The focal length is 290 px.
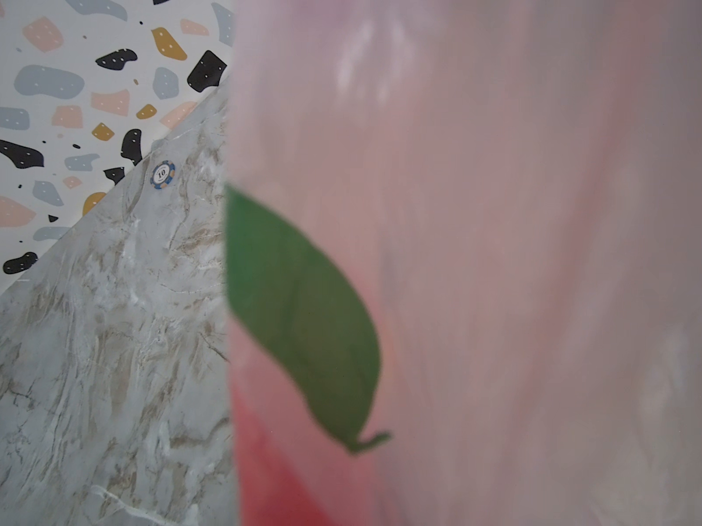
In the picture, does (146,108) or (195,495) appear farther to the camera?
(146,108)

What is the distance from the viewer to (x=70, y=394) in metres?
0.363

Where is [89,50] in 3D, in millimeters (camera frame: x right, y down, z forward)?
(-306, -235, 386)

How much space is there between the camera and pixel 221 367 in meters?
0.294

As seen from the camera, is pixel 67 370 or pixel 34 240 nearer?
pixel 67 370

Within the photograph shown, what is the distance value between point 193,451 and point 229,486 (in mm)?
51

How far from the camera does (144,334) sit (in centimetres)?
34.7

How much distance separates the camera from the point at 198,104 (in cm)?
47.8

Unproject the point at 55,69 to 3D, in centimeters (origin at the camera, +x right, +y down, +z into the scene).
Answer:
(-34.1, -21.1, 38.2)

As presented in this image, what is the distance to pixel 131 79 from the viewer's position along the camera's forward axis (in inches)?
16.63

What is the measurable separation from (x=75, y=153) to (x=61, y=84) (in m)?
0.084

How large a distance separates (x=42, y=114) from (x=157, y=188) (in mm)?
145

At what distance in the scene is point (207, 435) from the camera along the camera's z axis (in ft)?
0.910

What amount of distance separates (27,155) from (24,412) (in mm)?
302

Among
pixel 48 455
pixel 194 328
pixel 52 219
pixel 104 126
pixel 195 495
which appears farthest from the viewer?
pixel 52 219

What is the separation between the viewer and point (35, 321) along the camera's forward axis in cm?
43.2

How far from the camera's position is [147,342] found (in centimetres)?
34.2

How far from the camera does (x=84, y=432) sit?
0.337 meters

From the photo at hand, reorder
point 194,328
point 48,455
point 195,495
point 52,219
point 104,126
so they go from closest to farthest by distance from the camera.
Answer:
point 195,495
point 194,328
point 48,455
point 104,126
point 52,219

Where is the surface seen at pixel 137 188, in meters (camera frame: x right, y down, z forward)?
(-0.293, -0.095, 0.437)

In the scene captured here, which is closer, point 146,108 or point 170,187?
point 170,187

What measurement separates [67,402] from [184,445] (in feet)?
0.618

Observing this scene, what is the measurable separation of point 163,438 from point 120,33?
0.439m
